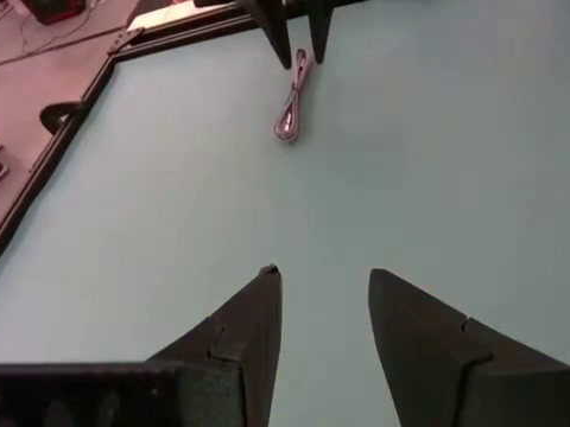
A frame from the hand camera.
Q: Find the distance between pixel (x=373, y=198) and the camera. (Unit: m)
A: 0.383
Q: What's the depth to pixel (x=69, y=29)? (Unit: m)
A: 3.529
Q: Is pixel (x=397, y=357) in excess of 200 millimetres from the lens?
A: No.
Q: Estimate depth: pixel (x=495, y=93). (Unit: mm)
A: 418
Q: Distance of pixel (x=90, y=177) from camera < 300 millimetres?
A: No.
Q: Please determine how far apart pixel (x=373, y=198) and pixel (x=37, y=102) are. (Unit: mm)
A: 3216
